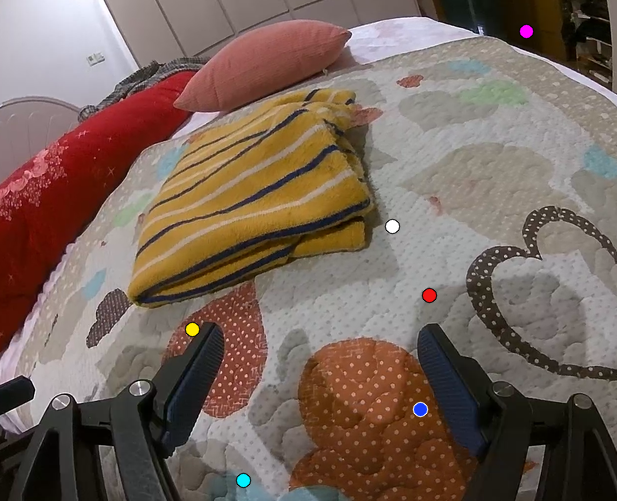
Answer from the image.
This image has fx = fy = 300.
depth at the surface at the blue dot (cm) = 11.0
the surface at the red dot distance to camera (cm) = 14.7
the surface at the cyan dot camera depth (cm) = 11.4
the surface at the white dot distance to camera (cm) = 19.2
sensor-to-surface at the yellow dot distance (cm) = 19.5
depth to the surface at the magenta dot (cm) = 161.9
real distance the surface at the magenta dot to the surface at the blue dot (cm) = 313.7
